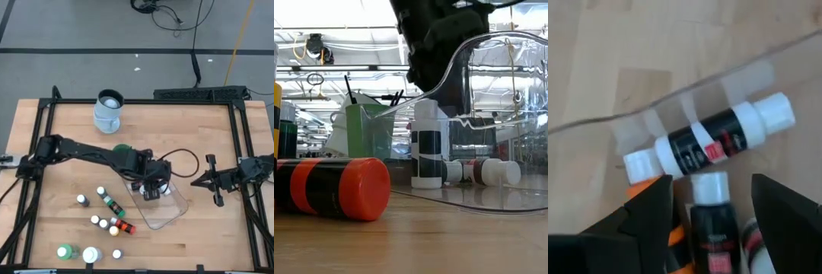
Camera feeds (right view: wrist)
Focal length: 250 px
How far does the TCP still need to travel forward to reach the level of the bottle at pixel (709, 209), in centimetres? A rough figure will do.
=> 4
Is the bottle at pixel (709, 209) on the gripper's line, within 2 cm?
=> No
